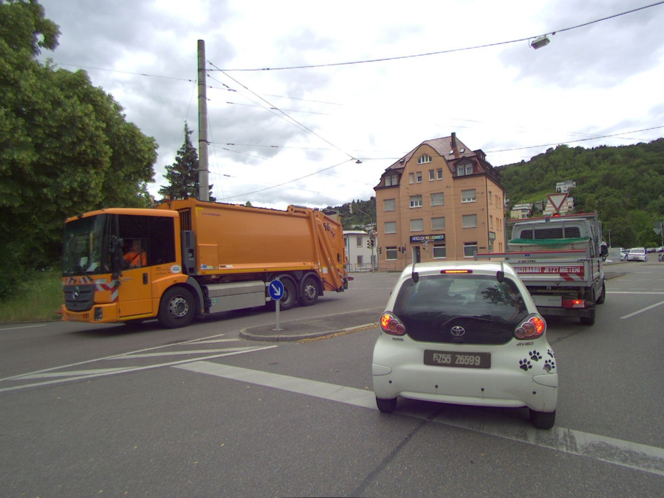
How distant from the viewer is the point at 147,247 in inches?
395

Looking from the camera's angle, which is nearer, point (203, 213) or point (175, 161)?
point (203, 213)

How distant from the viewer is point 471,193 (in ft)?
176

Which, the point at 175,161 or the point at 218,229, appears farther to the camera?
the point at 175,161

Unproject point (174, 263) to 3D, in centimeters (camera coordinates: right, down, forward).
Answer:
(-395, 34, 1019)

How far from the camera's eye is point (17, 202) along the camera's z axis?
1410 centimetres

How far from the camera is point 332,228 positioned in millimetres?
15829

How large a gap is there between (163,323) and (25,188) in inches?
326

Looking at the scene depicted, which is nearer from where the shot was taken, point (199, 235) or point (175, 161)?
point (199, 235)

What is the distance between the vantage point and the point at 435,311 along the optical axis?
12.2 feet

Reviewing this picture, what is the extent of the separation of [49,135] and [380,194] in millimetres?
48428

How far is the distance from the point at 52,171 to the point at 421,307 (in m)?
17.1

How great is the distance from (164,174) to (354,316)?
2734cm

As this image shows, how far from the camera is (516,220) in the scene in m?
10.9

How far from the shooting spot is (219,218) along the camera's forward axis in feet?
37.2

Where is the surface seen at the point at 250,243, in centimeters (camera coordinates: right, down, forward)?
(-246, -16, 1221)

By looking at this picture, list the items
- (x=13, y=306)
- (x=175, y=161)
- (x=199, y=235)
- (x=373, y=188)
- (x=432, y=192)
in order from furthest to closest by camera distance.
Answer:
(x=373, y=188) > (x=432, y=192) > (x=175, y=161) > (x=13, y=306) > (x=199, y=235)

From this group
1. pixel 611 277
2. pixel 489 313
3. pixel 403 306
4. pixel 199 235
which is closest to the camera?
pixel 489 313

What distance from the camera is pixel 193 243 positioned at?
10.6 m

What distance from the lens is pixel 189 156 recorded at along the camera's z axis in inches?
1238

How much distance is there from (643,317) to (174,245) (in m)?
10.9

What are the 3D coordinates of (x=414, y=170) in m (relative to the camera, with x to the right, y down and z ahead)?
(11.51, -10.53, 57.04)

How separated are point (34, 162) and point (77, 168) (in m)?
1.71
